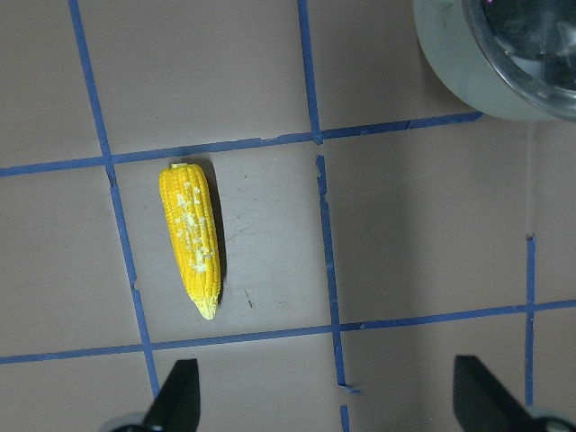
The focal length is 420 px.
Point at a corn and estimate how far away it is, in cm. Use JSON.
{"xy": [184, 195], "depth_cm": 43.3}
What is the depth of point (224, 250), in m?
0.50
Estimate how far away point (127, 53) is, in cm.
44.5
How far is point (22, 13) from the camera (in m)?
0.44
